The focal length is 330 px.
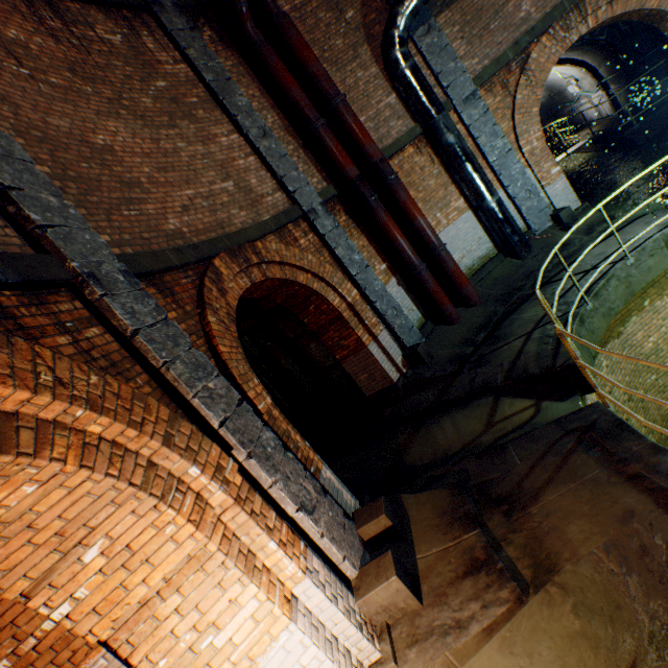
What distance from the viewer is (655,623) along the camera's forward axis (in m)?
2.46

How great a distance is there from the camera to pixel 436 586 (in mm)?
3457

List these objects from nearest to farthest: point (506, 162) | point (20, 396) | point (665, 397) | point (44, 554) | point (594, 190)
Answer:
1. point (20, 396)
2. point (44, 554)
3. point (665, 397)
4. point (506, 162)
5. point (594, 190)

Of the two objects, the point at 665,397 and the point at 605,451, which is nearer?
the point at 605,451

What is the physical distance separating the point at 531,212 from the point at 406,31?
18.5 ft

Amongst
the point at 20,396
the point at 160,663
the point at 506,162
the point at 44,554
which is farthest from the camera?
the point at 506,162

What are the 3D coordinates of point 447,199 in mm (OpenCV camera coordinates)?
(3189, -3777, 9406)

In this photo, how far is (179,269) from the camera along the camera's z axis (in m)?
4.62

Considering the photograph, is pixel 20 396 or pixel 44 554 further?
pixel 44 554

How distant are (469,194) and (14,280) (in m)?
9.75

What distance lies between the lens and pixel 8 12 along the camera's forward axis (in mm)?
4676

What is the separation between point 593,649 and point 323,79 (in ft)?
33.0

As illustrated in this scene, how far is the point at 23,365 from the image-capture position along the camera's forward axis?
1850mm

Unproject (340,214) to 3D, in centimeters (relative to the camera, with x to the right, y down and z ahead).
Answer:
(17, -296, 827)

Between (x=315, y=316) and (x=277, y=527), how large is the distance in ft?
16.7

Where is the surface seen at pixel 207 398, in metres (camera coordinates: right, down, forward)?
(-1.23, 0.62, 3.23)

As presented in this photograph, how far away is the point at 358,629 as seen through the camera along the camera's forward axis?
3021mm

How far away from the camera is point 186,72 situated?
22.6 feet

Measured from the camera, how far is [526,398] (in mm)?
5629

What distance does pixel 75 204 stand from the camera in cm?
374

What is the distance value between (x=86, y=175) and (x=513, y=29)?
412 inches

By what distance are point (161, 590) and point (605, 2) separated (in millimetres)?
13236
